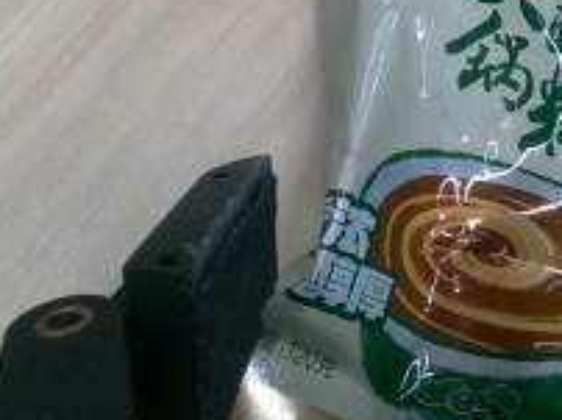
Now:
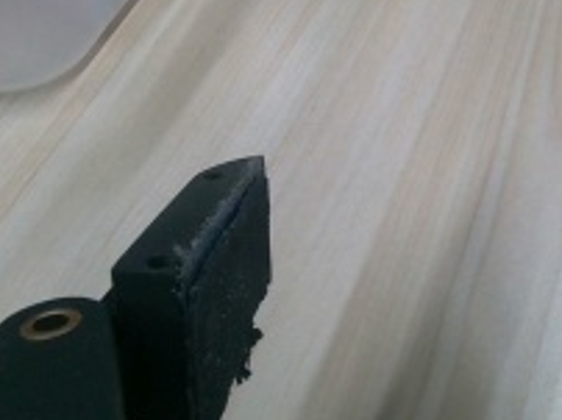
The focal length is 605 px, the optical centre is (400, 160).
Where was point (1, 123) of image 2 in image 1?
out of view
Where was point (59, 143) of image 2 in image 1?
out of view
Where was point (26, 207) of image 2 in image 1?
[140, 7]
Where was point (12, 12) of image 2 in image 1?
out of view
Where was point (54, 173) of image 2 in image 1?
out of view
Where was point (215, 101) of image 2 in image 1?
out of view
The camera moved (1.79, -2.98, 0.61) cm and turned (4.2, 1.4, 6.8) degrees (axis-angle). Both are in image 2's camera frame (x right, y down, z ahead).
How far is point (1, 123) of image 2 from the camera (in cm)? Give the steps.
Same point in image 1: out of view, so can't triangulate
Estimated depth ~ 15.1 cm
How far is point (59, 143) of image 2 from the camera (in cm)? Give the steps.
Same point in image 1: out of view, so can't triangulate
Estimated depth ~ 15.0 cm
